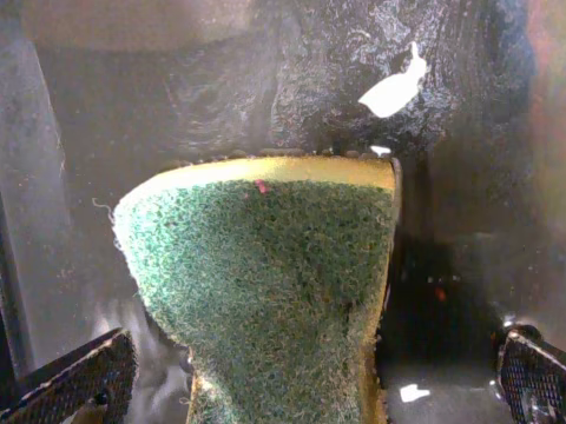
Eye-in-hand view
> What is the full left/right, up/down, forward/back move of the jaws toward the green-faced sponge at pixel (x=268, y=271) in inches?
Looks like 0.5 inches to the left, 0.7 inches up and 0.3 inches forward.
